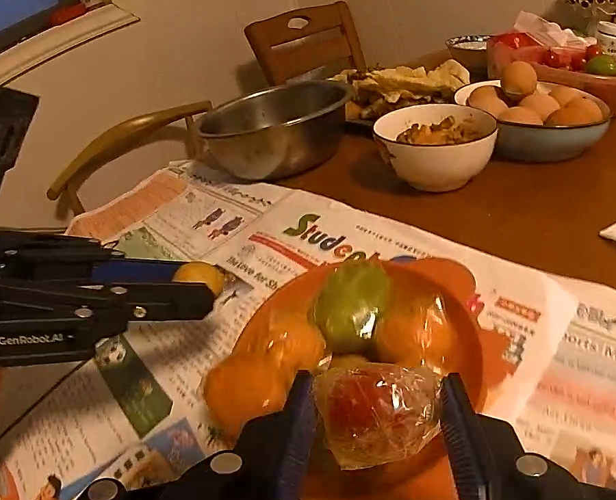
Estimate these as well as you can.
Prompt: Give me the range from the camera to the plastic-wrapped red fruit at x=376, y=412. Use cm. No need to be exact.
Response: It's 10 cm away.

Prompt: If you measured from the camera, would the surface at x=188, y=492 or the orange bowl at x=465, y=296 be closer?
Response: It's the surface at x=188, y=492.

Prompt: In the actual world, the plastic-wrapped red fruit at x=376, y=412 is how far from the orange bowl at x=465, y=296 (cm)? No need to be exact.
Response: I'd say 14 cm.

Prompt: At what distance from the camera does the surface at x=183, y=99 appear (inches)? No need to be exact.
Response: About 46 in from the camera.

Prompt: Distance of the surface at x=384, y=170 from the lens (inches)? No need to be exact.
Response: About 17 in from the camera.

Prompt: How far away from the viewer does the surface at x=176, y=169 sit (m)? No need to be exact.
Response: Its depth is about 0.55 m.

